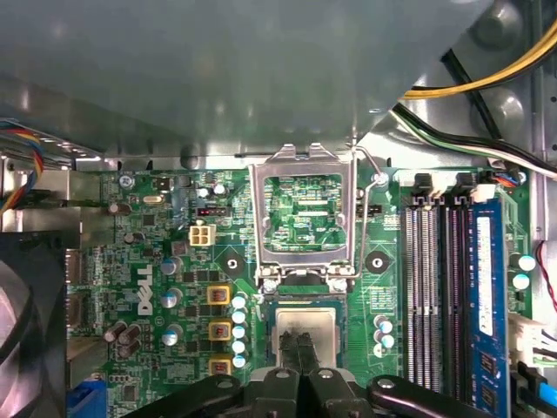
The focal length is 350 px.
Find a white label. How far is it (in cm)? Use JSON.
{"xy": [484, 222], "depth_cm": 15.9}
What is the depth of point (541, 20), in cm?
18.7
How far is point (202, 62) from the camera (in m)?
0.079
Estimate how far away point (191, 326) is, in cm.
18.0
